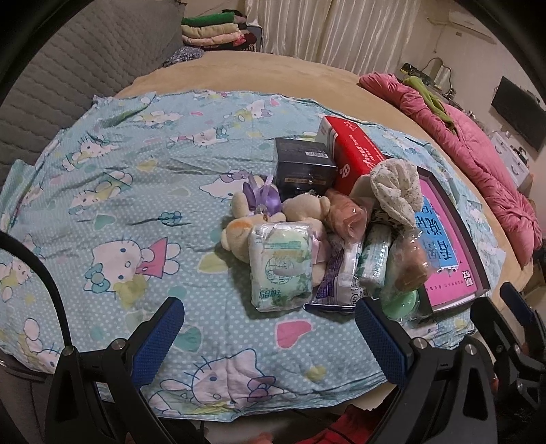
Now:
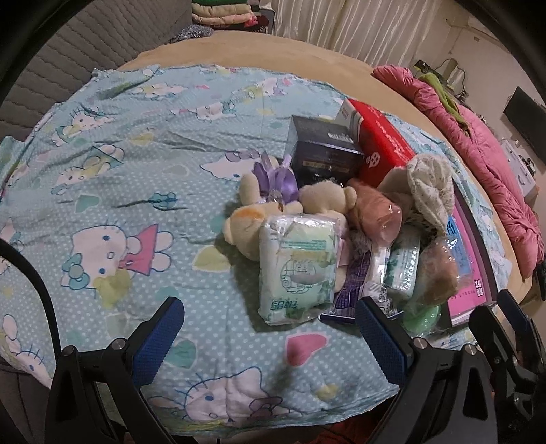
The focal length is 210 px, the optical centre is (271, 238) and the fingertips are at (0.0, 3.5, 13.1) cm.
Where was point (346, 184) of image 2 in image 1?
[323, 195]
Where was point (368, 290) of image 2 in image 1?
[341, 280]
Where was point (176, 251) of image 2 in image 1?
[183, 258]
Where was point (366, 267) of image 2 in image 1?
[340, 262]
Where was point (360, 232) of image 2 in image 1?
[335, 234]
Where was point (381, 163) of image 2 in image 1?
[350, 173]
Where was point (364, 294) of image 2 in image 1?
[338, 283]
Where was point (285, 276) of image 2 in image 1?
[269, 270]
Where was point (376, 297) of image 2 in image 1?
[348, 285]
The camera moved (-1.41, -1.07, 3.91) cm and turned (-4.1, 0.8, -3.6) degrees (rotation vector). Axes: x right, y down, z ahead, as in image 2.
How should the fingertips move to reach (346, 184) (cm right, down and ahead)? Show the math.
In image 1: (323, 195)
Lens distortion: too large to triangulate
Depth by eye ≈ 21.2 cm
Right of the camera ≈ 8.1 cm
Down from the camera ≈ -5.9 cm
From the fingertips = (right, down, depth) - fingertips = (8.1, -5.9, 21.2) - (0.0, 3.5, 13.1) = (8.1, -9.4, 8.1) cm
Between the fingers? no
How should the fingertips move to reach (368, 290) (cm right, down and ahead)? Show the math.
In image 1: (341, 280)
Lens distortion: too large to triangulate
Depth by eye ≈ 14.4 cm
Right of the camera ≈ 7.4 cm
Down from the camera ≈ 3.9 cm
From the fingertips = (right, down, depth) - fingertips = (7.4, 3.9, 14.4) - (0.0, 3.5, 13.1) = (7.4, 0.4, 1.3) cm
Between the fingers? no
